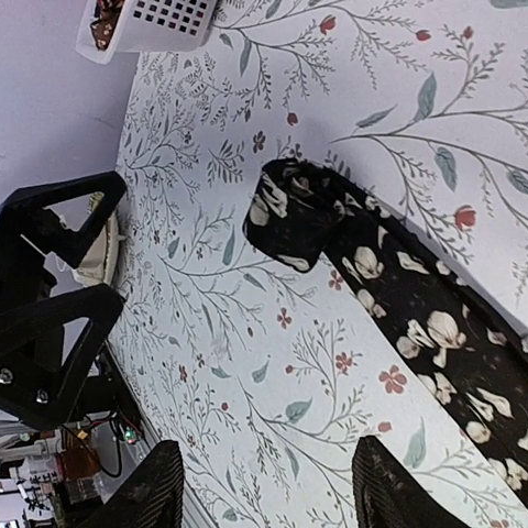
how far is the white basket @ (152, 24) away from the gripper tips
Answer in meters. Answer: Around 0.361 m
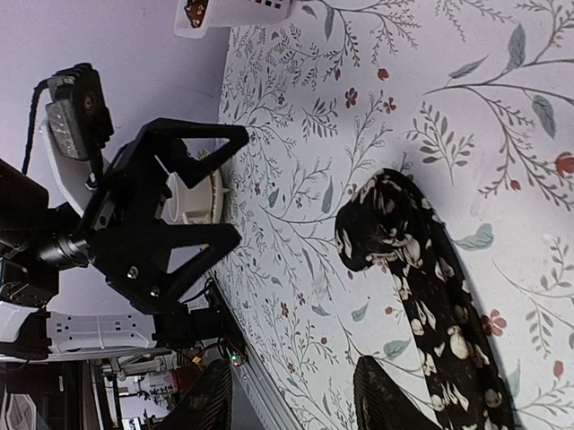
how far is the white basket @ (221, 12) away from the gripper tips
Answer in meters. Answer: Around 0.318 m
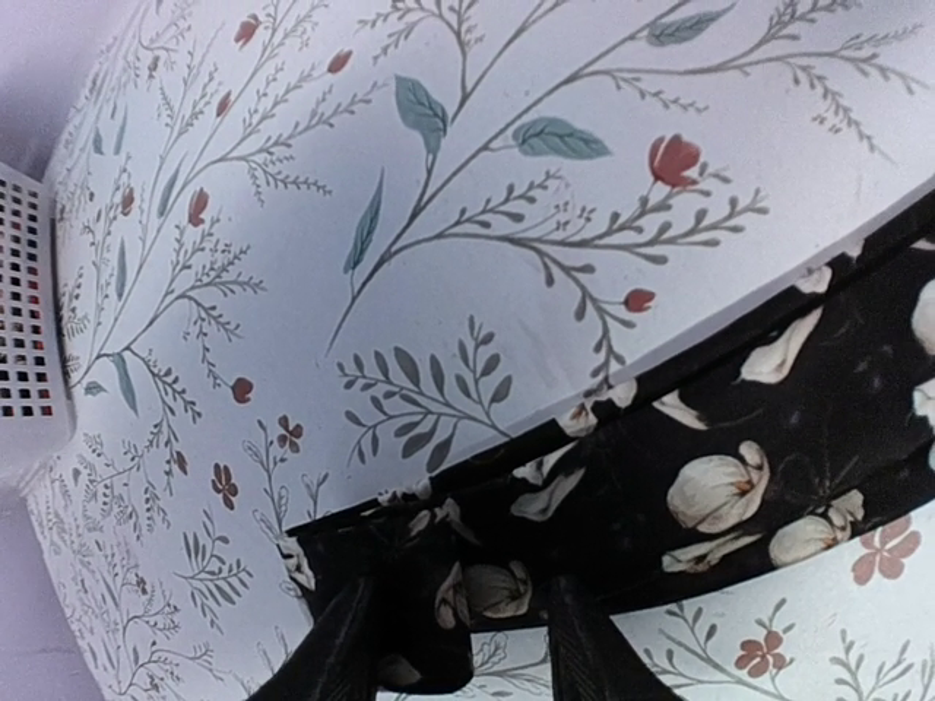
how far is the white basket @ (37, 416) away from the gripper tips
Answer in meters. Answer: Around 0.273 m
